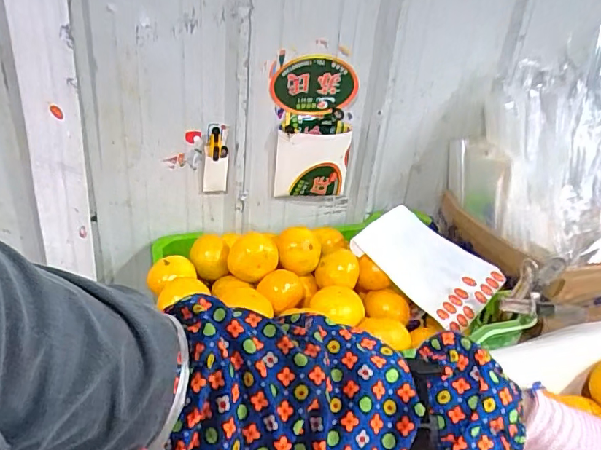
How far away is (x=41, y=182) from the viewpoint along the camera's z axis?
2.083 ft

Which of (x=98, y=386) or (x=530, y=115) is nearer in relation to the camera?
(x=98, y=386)

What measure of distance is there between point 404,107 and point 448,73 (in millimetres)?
79

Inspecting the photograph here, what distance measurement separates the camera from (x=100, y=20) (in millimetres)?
537

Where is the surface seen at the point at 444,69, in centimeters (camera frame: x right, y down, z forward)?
(21.2, -23.1, 74.8)

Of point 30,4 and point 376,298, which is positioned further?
point 376,298

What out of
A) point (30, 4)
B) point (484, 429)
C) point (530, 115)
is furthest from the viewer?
point (530, 115)

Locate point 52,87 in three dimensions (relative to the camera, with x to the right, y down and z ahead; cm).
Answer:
(-29.4, -16.3, 56.2)

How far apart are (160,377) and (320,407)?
0.333ft

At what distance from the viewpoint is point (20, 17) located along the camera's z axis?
0.51 meters

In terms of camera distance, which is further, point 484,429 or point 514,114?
point 514,114

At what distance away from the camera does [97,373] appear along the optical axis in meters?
0.23

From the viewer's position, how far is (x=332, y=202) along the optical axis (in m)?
0.85

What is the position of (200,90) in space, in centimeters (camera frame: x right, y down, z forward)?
(-12.9, -17.4, 62.8)

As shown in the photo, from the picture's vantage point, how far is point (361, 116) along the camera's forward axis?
748mm

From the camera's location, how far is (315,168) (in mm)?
767

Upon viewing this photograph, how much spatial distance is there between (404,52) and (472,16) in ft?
0.38

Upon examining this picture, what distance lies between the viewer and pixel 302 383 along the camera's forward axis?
31.1 centimetres

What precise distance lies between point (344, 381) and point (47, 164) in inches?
19.70

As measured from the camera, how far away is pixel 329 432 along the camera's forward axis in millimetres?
312

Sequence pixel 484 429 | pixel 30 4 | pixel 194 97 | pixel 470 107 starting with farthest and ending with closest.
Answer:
pixel 470 107
pixel 194 97
pixel 30 4
pixel 484 429

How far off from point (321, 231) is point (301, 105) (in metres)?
0.20

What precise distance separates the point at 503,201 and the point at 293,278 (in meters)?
0.35
